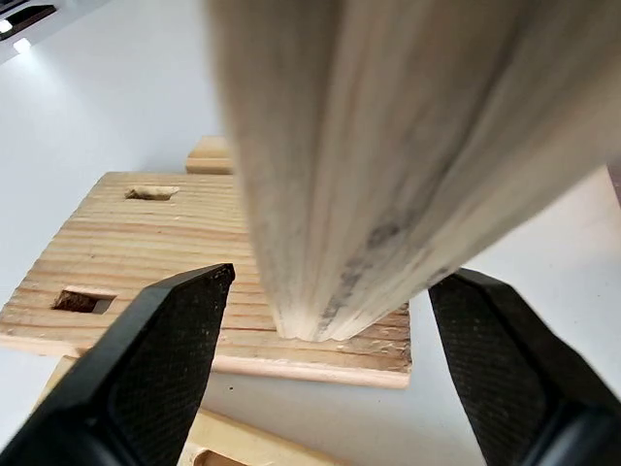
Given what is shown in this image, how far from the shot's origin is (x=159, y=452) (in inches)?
2.38

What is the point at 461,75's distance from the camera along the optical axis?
0.040 m

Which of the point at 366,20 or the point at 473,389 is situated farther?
the point at 473,389

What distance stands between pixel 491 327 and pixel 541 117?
0.041 m

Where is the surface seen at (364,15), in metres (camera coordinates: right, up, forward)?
(0.006, 0.029, 0.036)

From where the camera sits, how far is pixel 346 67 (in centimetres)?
4.2

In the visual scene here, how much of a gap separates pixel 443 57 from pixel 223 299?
0.083 meters

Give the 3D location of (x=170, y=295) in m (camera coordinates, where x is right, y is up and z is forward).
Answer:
(-0.034, -0.010, 0.067)

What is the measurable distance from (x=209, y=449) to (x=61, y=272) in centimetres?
12.7

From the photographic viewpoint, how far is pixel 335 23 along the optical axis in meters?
0.038

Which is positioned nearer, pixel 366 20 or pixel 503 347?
pixel 366 20

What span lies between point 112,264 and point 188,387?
12.8 cm

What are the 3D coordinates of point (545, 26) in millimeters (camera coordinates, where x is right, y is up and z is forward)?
(28, 28, 36)

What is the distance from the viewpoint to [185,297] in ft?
0.236

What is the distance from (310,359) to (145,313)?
0.271ft

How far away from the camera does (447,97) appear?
0.044 metres

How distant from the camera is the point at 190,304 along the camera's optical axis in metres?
0.074

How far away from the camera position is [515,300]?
0.217 feet

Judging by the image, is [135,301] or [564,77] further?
[135,301]

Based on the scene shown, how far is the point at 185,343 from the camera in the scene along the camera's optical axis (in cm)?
7.1
